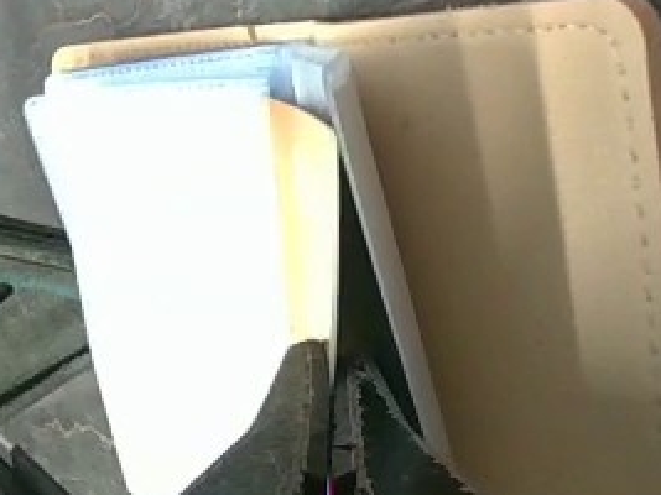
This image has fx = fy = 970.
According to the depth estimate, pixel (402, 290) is 14.4 cm from the camera.
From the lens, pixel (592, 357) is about 12.4 cm away.
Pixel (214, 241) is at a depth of 17.7 cm.
